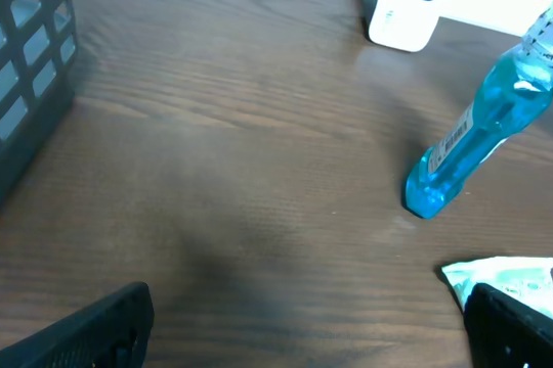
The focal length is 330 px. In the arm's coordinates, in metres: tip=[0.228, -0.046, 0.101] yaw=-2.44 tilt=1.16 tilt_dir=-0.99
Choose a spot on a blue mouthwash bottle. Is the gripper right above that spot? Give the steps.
Blue mouthwash bottle: pixel (479, 129)
Spot straight below the gripper: below the picture
Offset right in the picture ≈ 0.120 m
Offset up in the picture ≈ 0.129 m
Picture right, in the arm's axes = (cos(yaw), sin(yaw)) = (cos(-2.44), sin(-2.44)) = (-0.764, -0.645)
Picture up, in the arm's axes = (-sin(yaw), cos(yaw)) = (0.645, -0.764)
Move = offset right * picture right + offset up * picture up = 0.120 * (-0.764, -0.645) + 0.129 * (0.645, -0.764) = (-0.008, -0.176) m
Goal = tip + move = (0.228, -0.046) + (-0.008, -0.176) = (0.220, -0.222) m
Distance to move = sqrt((-0.008)^2 + (-0.176)^2) = 0.176 m
Lined up (within 0.02 m)? 0.176 >= 0.02, so no
